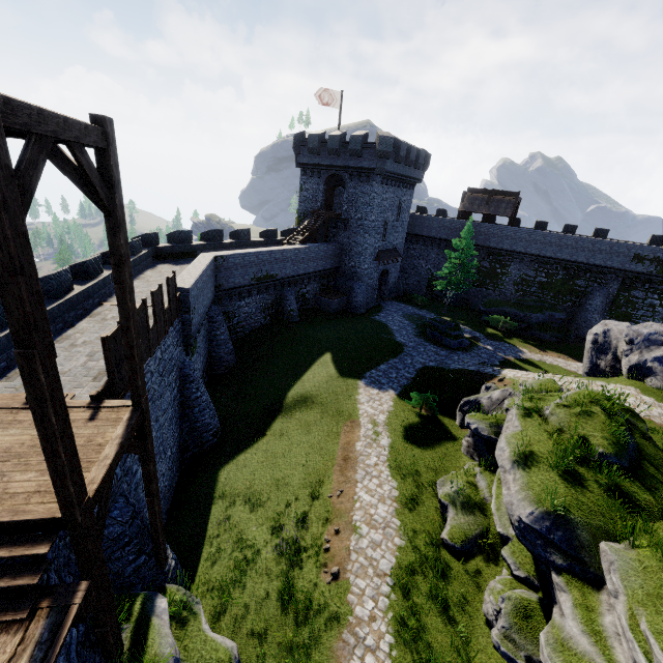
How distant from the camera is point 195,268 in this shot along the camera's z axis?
19188mm

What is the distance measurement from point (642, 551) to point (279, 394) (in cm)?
1805

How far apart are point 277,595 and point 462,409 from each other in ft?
42.1

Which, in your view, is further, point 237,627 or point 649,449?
point 649,449

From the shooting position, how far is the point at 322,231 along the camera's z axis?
37188 millimetres

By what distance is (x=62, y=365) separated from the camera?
10.5m

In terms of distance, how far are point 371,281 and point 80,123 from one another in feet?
111

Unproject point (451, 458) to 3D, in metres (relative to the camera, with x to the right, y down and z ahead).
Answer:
(5.89, 6.24, 16.31)

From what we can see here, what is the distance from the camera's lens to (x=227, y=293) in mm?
25719

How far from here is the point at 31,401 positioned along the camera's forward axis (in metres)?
4.35

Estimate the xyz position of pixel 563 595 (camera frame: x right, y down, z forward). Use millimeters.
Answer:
(5547, 6316, 7941)

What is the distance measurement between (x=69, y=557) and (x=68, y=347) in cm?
721

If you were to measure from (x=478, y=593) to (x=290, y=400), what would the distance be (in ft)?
44.8

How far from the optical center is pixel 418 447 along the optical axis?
1692cm

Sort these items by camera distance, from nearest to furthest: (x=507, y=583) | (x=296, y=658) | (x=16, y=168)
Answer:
(x=16, y=168) → (x=296, y=658) → (x=507, y=583)

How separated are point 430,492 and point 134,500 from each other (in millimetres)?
11264

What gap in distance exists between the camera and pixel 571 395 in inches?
499

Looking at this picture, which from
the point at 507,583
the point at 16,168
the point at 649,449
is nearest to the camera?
the point at 16,168

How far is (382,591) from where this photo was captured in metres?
10.5

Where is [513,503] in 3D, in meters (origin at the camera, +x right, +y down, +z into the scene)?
(5.35, 5.08, 9.76)

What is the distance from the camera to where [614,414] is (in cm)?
1171

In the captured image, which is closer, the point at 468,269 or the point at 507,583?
the point at 507,583

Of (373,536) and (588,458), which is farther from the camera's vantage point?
(373,536)
